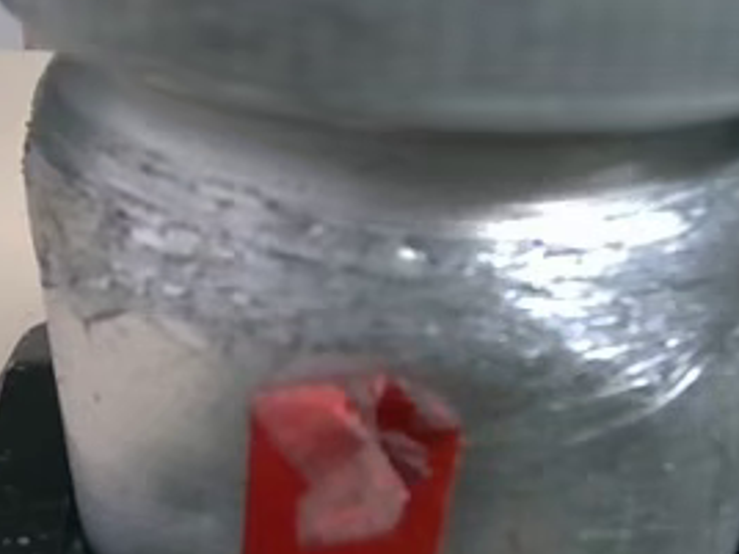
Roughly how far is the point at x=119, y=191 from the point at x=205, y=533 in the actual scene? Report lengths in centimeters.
around 1.9 centimeters
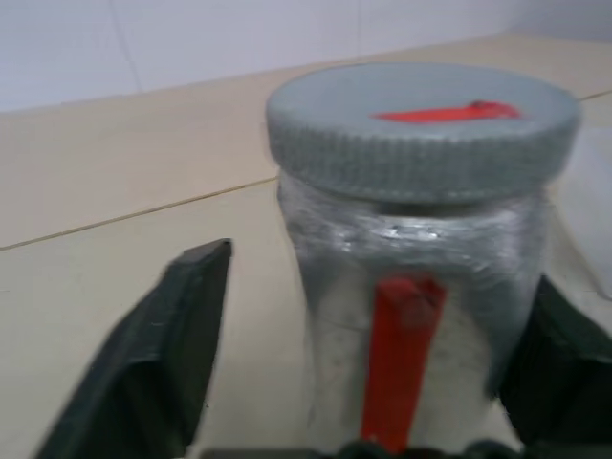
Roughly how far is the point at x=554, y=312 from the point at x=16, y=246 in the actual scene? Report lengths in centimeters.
around 27.9 centimeters
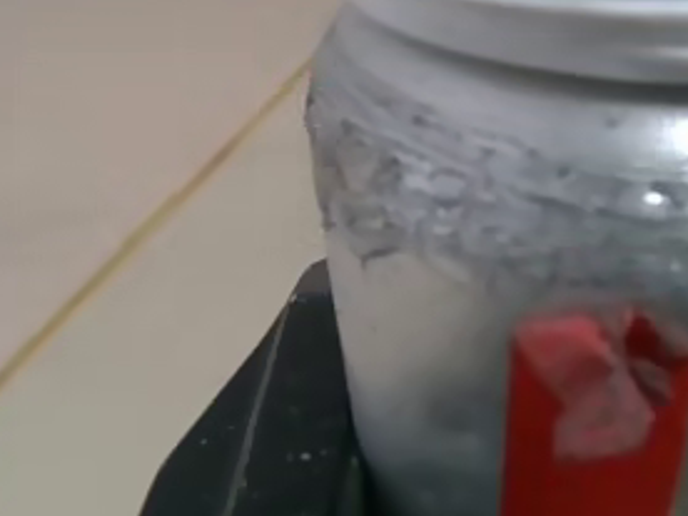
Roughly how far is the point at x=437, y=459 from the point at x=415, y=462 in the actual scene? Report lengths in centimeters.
around 0.2 centimeters
